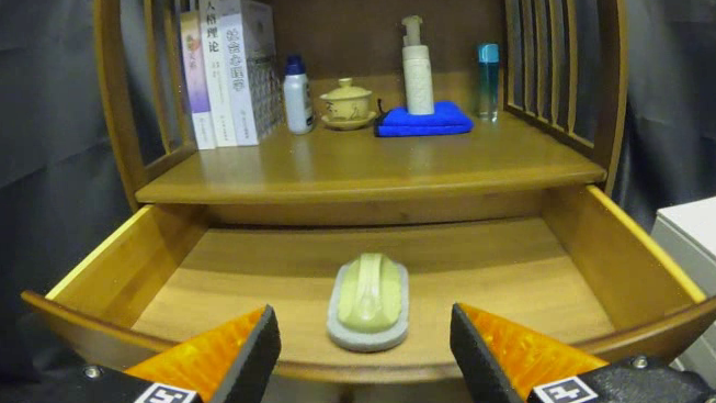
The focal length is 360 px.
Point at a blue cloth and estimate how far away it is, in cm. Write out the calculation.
Position in the image: (449, 122)
Edge pixels: (380, 121), (466, 116)
Apparent span = √((466 - 380)² + (121 - 116)²) = 86 px
True span ≈ 12.9 cm
Distance = focal length · true span / apparent span = 360 · 12.9 / 86 = 54.0 cm
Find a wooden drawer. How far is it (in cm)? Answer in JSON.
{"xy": [560, 268], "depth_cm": 34.7}
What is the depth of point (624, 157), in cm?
97.6
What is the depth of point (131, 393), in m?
0.058
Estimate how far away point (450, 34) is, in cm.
61.0
